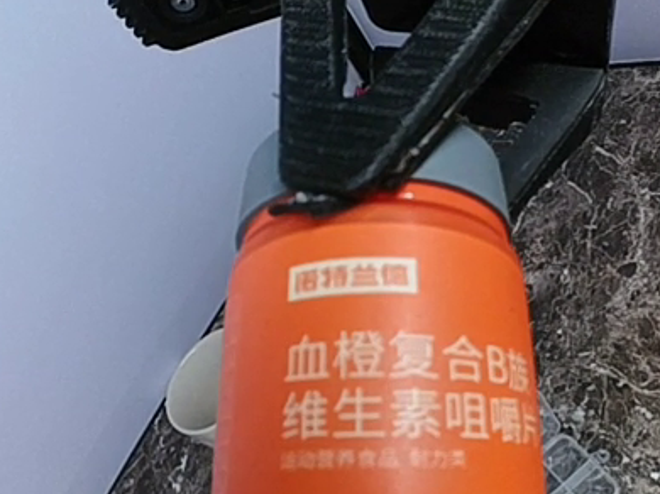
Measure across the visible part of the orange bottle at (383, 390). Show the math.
Real size ≈ 4.7 cm
Edge pixels: (222, 390), (535, 390)
Size in the image = 535 - 222 = 313 px
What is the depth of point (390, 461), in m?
0.068
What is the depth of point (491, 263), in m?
0.087
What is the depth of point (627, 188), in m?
0.505
